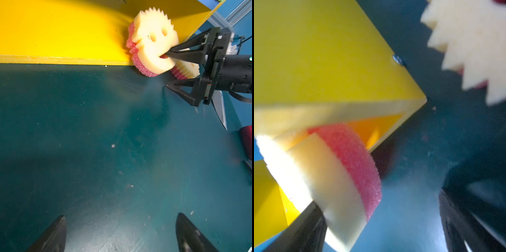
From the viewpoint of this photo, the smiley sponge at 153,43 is 25.7 cm away.
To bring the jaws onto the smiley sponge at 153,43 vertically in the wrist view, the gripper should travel 11.7 cm up.
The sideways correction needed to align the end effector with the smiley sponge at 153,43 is 6.3 cm to the right.
